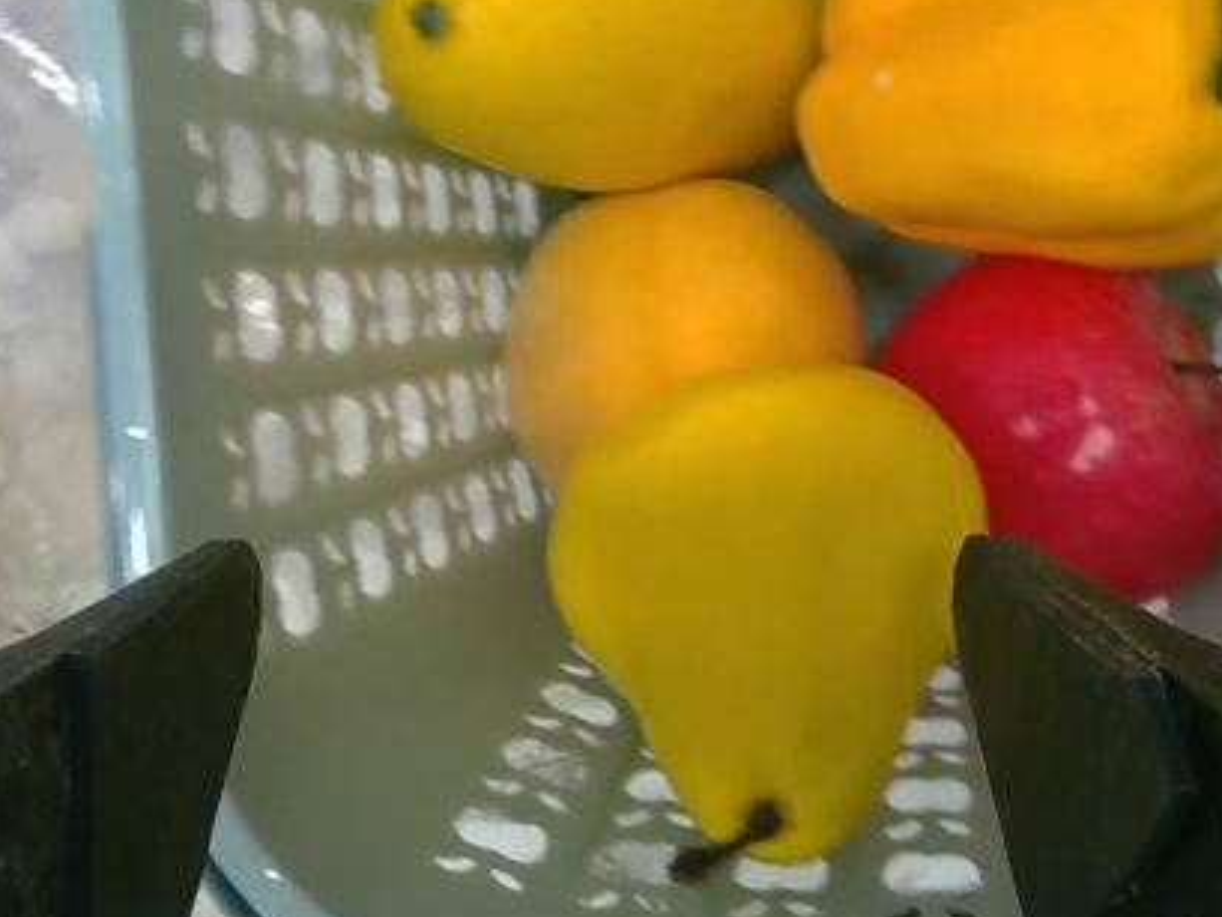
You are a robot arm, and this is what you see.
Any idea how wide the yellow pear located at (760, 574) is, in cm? 7
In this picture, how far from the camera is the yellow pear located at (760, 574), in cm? 18
